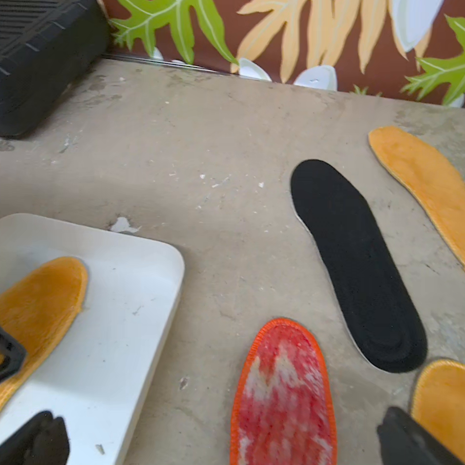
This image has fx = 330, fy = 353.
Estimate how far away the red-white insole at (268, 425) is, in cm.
23.2
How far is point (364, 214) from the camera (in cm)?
34.8
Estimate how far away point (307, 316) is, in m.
0.289
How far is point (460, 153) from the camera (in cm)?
41.8
